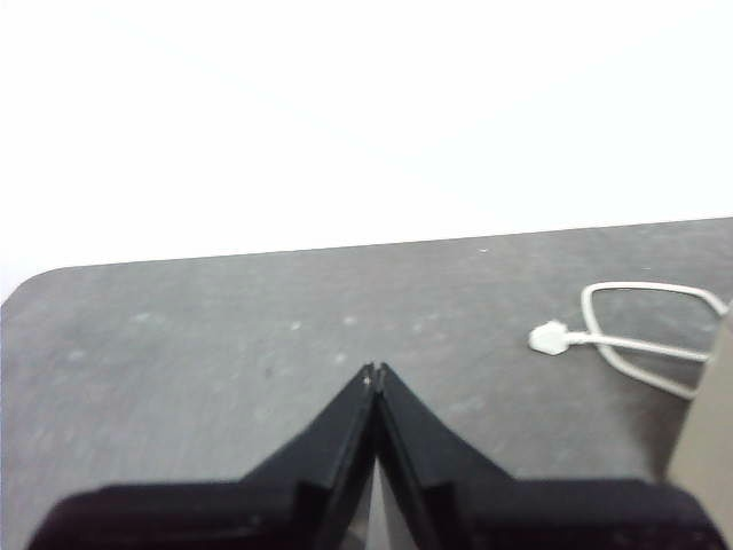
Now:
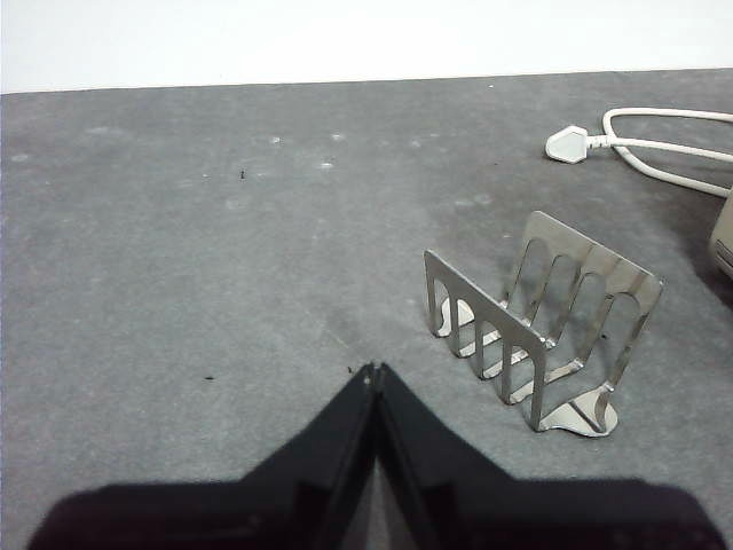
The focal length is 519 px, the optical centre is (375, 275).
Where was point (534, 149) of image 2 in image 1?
[520, 335]
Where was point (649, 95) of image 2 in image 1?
[626, 261]
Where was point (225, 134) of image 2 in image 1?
[251, 320]
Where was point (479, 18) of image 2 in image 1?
[471, 192]
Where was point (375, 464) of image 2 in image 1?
on the gripper
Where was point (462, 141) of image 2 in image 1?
[457, 325]
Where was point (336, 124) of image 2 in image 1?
[347, 304]
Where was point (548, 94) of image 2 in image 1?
[534, 261]
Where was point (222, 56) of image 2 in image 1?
[248, 231]
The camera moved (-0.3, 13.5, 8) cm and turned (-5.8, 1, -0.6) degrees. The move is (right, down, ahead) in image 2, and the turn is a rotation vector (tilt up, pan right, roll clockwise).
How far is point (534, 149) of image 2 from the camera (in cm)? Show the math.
Match in image 1: (520, 335)
Lens distortion: small
With the camera's turn undone = (520, 335) rotated by (5.8, -1, 0.6) degrees = (509, 283)
Disparity in y = 283 − 149 = 134 px
Pixels from centre = 283 − 275 = 8 px
Depth = (focal length × move down − pixels from centre × move ahead) ÷ disparity = (519 × 13.5 − 8 × 8) ÷ 134 = (7006.5 − 64) ÷ 134 = 6942.5 ÷ 134 = 51.8 cm
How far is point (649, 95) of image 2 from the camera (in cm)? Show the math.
Match in image 1: (626, 261)
Lens distortion: small
With the camera's turn undone = (626, 261) rotated by (5.8, -1, 0.6) degrees = (617, 211)
Disparity in y = 211 − 95 = 116 px
Pixels from centre = 211 − 275 = -64 px
Depth = (focal length × move down − pixels from centre × move ahead) ÷ disparity = (519 × 13.5 − (-64) × 8) ÷ 116 = (7006.5 − (-512)) ÷ 116 = 7518.5 ÷ 116 = 64.8 cm
